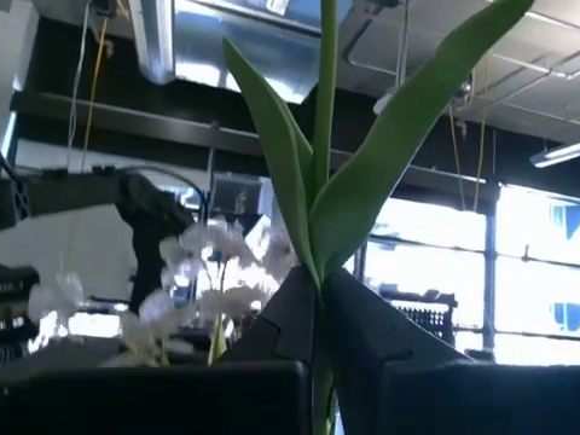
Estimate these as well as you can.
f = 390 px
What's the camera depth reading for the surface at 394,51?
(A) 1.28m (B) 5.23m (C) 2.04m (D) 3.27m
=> D
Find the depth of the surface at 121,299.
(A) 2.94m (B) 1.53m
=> A
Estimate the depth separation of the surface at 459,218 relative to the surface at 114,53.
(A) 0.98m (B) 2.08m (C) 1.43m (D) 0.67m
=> D
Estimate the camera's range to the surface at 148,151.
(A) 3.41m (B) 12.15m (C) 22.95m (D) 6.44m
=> A
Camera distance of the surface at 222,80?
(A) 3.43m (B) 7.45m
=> A
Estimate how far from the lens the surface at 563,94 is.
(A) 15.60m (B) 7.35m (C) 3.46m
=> C
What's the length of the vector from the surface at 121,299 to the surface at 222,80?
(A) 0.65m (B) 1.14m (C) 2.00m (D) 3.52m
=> C
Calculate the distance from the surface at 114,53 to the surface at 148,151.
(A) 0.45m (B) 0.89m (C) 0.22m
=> B
